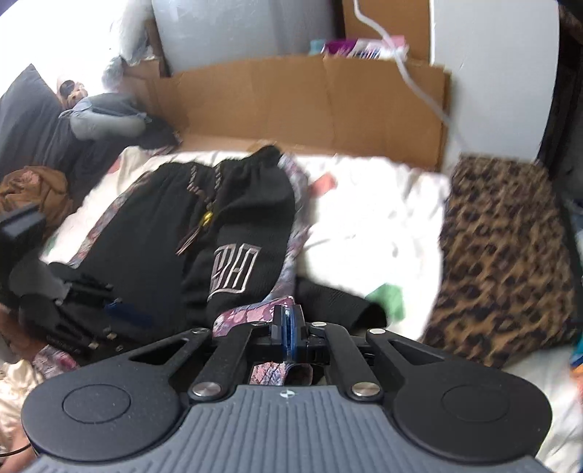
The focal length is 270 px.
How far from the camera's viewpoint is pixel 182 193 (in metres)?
0.46

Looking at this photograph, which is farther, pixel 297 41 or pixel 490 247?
pixel 297 41

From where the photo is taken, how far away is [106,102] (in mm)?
672

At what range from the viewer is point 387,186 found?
424 mm

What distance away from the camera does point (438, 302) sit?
260 mm

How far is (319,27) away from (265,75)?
248mm

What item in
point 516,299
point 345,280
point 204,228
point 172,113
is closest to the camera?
point 516,299

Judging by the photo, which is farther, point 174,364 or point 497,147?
point 497,147

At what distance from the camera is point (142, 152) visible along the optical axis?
0.66 metres

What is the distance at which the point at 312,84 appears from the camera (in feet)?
1.60

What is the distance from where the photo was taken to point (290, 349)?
101 millimetres

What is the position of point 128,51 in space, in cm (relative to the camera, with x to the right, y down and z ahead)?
(-50.8, -61.7, 57.6)

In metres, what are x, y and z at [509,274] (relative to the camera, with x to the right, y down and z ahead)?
(0.234, 0.030, 0.215)

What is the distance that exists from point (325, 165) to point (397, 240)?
229 millimetres

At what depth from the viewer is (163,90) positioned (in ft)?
2.33

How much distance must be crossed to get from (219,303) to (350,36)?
0.80m

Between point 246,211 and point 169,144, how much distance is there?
539 mm

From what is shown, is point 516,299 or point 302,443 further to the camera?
point 516,299

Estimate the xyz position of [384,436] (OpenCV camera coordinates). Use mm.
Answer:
(19, 37, 41)

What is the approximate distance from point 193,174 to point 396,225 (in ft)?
1.26

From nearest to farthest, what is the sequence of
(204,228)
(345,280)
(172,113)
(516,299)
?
(516,299) < (345,280) < (204,228) < (172,113)

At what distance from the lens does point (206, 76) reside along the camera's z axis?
0.62 m

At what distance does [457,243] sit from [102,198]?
72.3 cm
